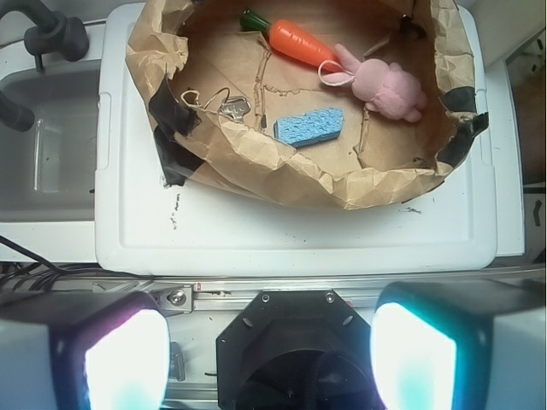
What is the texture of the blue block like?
Rough and pitted, like a sponge
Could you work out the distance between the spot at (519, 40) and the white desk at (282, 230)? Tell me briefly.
About 0.289m, straight-line.
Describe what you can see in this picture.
An open brown paper bag with black patches rests on a white surface, holding a toy carrot, a pink plush bunny, a blue block and a small metal item on a string. A grey basin with a dark tap is at the left. The dark parts of a gripper, with two brightly glowing pads, are at the bottom.
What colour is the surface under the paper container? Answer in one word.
White
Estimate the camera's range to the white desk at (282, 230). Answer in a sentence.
Its depth is about 0.287m.
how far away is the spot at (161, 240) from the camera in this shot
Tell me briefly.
Depth: 0.287m.
